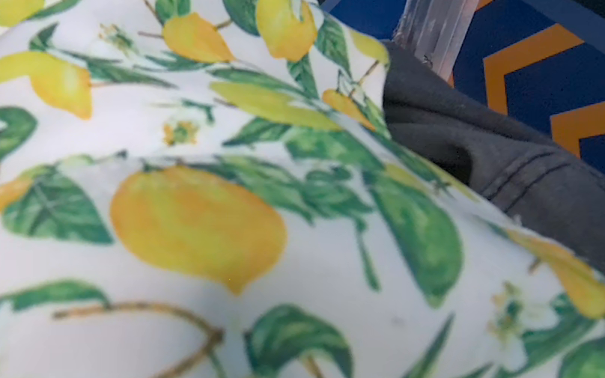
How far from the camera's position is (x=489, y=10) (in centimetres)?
45.9

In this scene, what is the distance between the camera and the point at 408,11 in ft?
1.630

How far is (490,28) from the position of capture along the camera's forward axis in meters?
0.460

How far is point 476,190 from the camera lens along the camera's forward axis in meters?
0.187

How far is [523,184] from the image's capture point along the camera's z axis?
7.17 inches

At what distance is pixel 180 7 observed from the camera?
0.133m

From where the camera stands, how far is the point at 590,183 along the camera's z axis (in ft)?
0.605

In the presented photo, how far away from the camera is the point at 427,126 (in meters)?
0.212
